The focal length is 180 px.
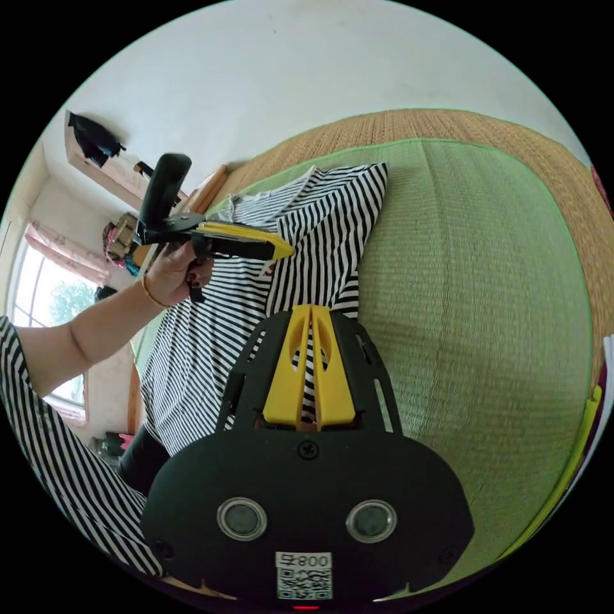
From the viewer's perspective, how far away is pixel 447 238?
0.169 m

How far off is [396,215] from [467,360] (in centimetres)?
20.4

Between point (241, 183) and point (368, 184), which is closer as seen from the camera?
point (368, 184)

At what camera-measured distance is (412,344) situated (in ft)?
0.529

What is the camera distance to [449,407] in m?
0.123

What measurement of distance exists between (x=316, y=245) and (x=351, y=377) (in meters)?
0.237

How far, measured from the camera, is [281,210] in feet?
1.173

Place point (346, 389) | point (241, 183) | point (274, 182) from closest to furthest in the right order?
point (346, 389)
point (274, 182)
point (241, 183)

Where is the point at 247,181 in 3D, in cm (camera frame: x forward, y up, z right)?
(58.7, 52.6, -25.0)

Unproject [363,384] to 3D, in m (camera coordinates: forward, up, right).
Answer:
(0.070, -0.031, 0.023)

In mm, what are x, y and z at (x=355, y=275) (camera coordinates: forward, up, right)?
(216, 44, 57)

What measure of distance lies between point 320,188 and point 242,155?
795 mm

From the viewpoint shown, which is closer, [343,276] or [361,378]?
[361,378]

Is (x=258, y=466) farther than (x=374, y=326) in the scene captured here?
No

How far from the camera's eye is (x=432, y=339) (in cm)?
15.2

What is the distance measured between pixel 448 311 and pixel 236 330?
31.1cm

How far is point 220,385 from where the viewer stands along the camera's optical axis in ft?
0.906

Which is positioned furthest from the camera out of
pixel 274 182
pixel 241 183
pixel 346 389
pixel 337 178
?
pixel 241 183

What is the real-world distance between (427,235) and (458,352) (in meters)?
0.143

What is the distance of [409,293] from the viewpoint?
179 millimetres

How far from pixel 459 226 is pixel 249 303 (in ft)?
1.126

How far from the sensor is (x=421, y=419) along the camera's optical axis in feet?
0.434

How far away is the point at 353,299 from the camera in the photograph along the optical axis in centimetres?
20.8
